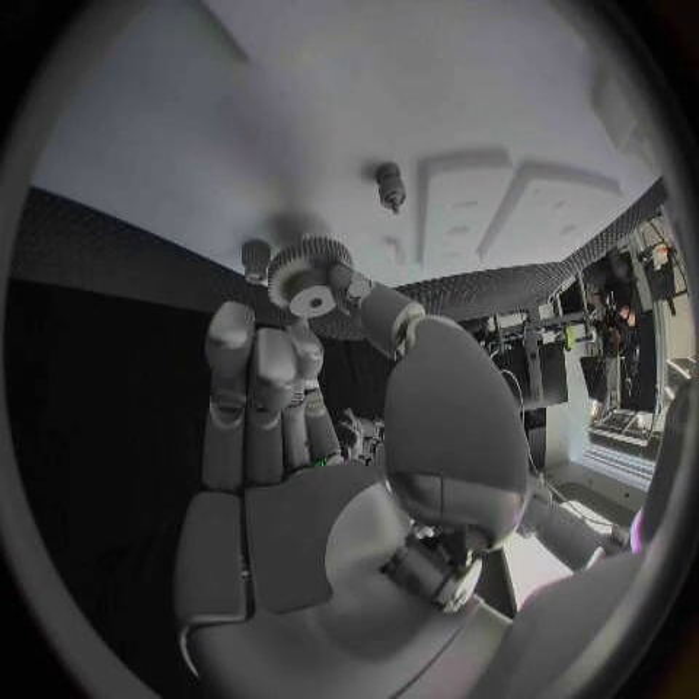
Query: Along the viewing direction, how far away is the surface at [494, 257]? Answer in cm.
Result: about 16.5 cm
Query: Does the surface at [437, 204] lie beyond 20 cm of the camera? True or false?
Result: false
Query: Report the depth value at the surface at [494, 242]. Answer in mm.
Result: about 138 mm
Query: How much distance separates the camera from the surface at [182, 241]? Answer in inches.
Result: about 4.0 in
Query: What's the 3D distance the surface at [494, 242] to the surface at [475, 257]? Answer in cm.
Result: about 3.0 cm
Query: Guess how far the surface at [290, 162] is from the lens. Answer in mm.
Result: about 75 mm
